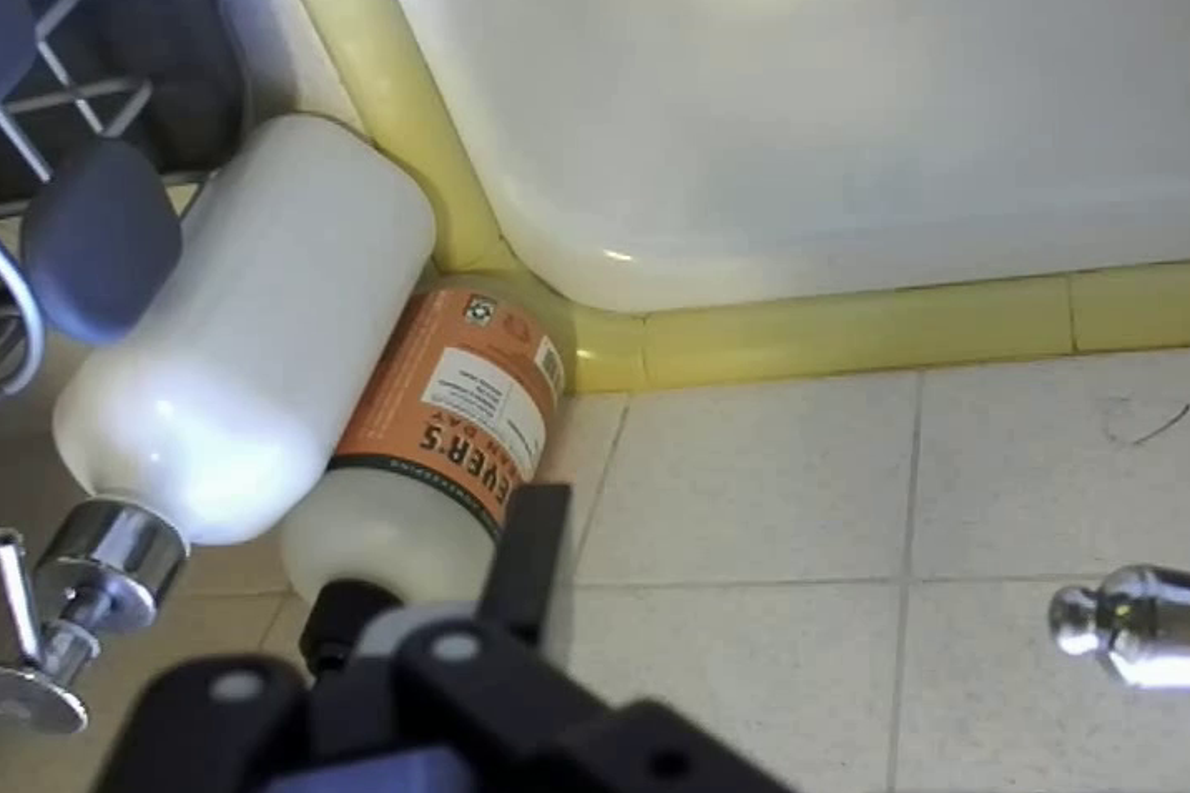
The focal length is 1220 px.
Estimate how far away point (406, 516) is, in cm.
35.7
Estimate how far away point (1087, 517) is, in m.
0.36
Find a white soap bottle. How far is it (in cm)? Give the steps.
Location: (201, 411)
Opposite edges: (86, 363), (292, 507)
Apparent size = sqrt((292 - 86)^2 + (507 - 363)^2) = 251 px
True size: about 6.5 cm
Depth = focal length * true size / apparent size = 1220 * 6.5 / 251 = 31.6 cm
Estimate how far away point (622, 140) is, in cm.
46.2
